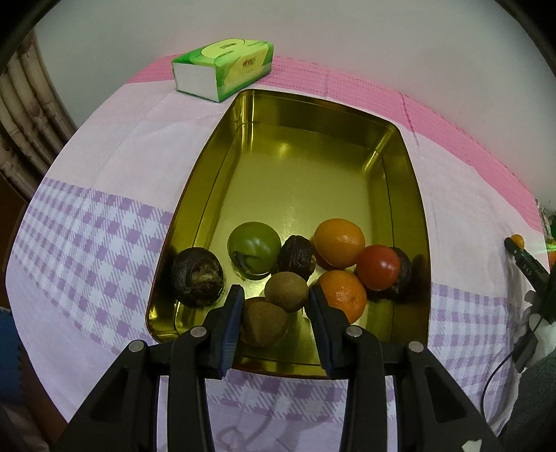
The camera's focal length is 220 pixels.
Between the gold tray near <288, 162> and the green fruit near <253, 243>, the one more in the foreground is the green fruit.
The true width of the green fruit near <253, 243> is 1.4 inches.
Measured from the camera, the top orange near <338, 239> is 5.8 inches away.
